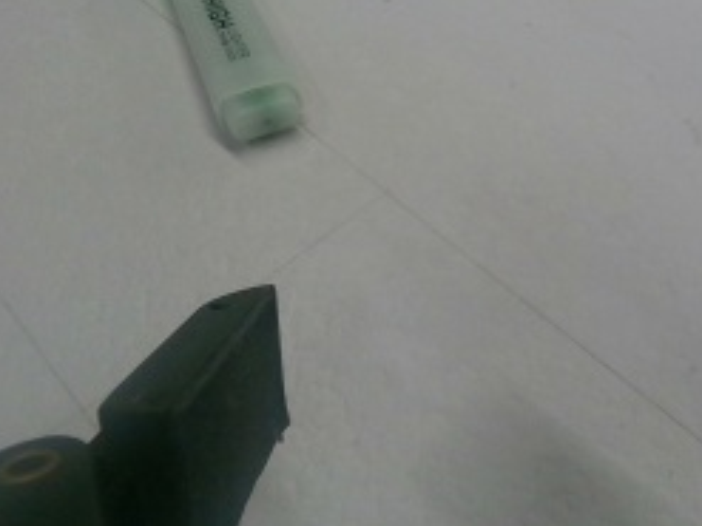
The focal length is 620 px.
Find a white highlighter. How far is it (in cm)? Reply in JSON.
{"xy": [240, 66], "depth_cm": 18.1}
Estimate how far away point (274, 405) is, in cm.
9.6
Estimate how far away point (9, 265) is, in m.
0.160
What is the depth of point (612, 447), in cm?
14.0
